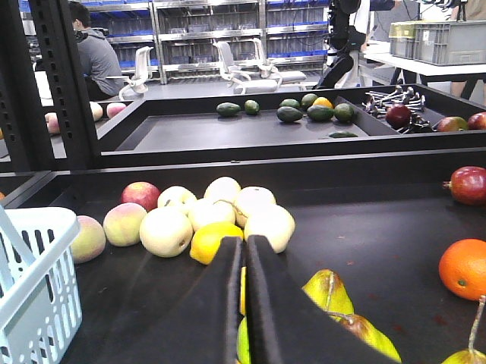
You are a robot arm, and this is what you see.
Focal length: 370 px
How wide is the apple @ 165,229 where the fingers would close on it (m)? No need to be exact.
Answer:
0.08
